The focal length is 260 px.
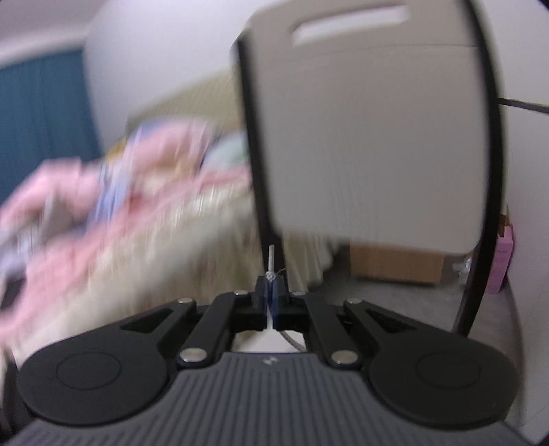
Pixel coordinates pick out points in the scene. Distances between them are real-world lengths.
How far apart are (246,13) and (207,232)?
1.351 meters

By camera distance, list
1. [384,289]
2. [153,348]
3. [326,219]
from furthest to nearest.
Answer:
[384,289]
[326,219]
[153,348]

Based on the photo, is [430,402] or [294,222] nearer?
[430,402]

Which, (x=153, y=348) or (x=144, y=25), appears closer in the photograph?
(x=153, y=348)

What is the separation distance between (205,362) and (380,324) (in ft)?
0.180

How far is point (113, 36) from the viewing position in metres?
1.706

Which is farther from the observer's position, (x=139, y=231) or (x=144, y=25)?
(x=144, y=25)

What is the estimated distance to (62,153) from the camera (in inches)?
86.13

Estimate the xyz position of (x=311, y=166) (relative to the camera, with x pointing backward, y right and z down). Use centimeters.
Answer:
(-31.8, 5.4, -6.9)

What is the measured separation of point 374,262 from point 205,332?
1.028 meters

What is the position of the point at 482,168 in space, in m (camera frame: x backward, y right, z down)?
(-0.192, 0.221, -0.055)

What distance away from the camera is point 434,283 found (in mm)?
912

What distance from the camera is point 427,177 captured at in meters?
0.235

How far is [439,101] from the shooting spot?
0.198 metres

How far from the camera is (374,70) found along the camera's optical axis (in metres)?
0.227

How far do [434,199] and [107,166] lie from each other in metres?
1.133

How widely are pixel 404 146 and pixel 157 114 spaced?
1.902 metres

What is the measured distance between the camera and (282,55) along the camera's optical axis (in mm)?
282

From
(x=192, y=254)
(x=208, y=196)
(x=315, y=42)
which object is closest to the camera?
(x=315, y=42)

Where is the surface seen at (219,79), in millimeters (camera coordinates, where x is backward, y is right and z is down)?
(-1311, -285, -827)

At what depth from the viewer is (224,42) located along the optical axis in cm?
128.2

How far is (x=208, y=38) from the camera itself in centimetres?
131.7

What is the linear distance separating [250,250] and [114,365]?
0.607m
